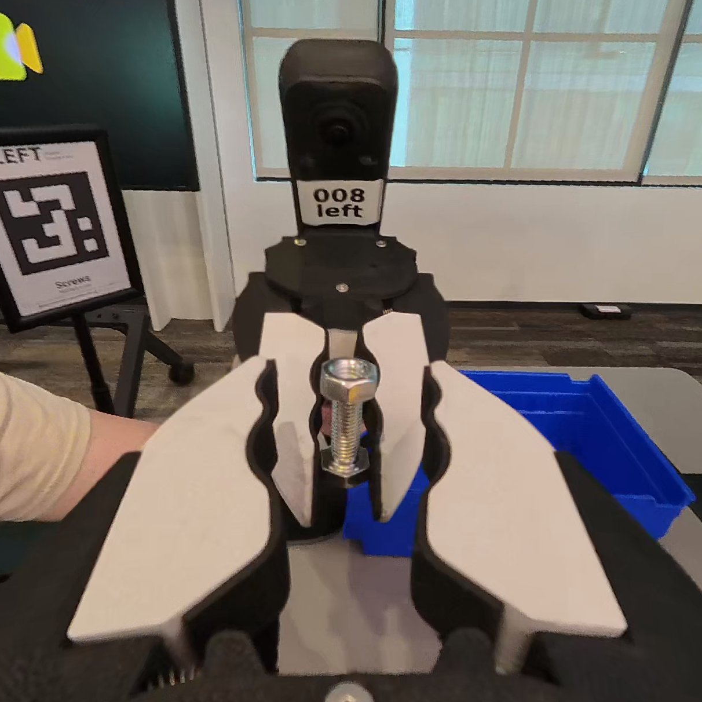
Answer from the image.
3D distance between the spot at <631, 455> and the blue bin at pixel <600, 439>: 63 mm
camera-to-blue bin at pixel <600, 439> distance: 524 mm
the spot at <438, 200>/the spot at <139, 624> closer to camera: the spot at <139, 624>
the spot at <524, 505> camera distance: 79 mm
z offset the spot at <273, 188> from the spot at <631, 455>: 2344 mm
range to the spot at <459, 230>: 2905 mm
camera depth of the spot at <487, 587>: 65 mm
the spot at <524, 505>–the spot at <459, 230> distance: 2992 mm
